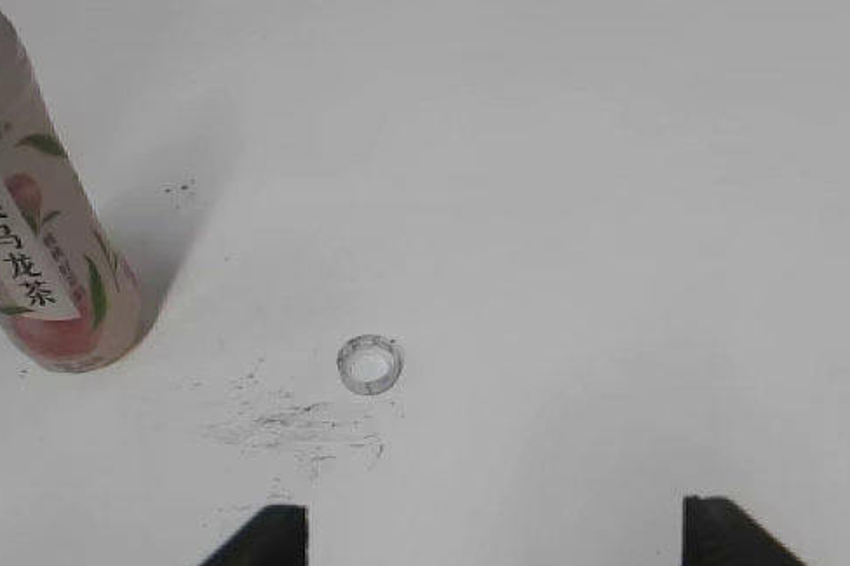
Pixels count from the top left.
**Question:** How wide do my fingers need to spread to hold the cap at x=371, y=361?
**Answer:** Just about 3.4 cm.

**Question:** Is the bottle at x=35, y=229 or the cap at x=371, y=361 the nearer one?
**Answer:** The bottle is closer.

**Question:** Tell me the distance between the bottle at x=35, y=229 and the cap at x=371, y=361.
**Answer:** Around 15.8 cm.

